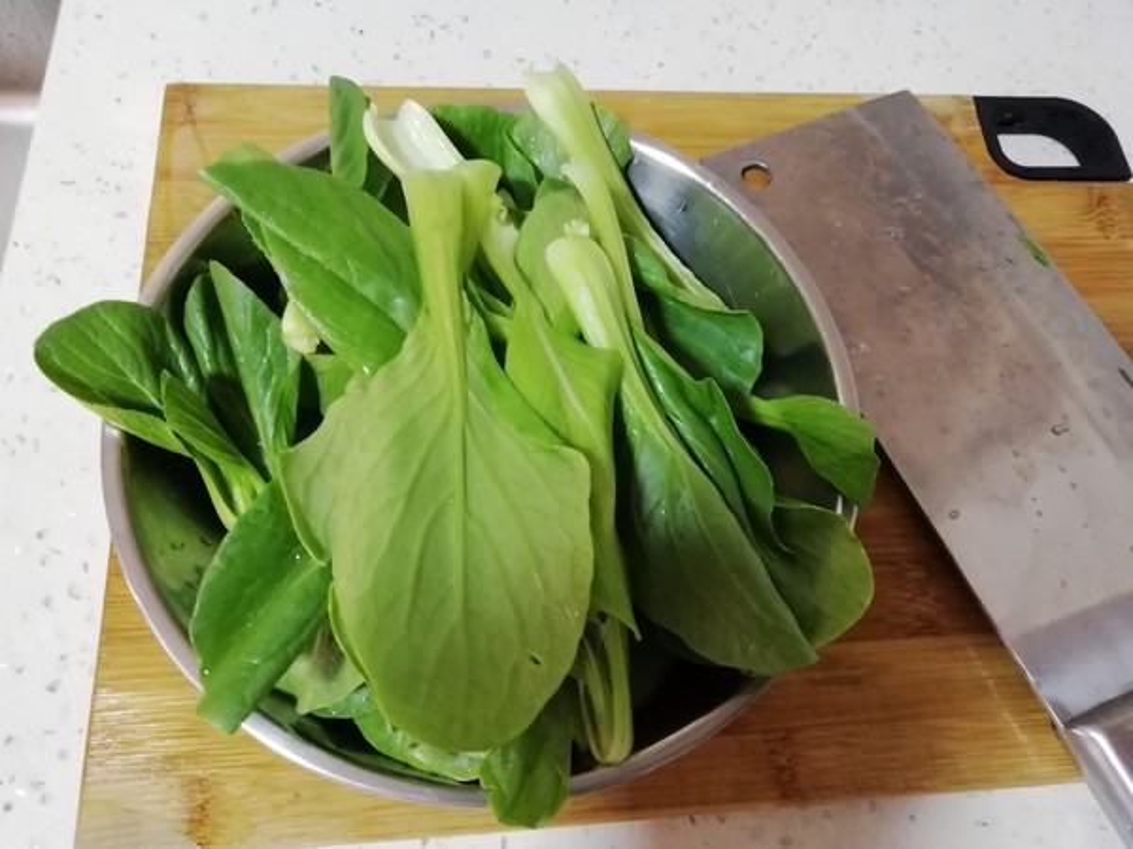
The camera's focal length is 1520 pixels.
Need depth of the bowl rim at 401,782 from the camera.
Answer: 0.449 m
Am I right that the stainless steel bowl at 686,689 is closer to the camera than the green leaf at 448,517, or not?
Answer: no
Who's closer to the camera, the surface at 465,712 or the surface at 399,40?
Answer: the surface at 465,712
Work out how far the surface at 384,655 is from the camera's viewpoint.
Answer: 0.392 m
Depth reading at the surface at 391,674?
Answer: 0.392 m
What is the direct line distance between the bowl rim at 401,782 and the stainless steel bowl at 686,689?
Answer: 0.097 m
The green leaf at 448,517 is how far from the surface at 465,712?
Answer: 0.053 m
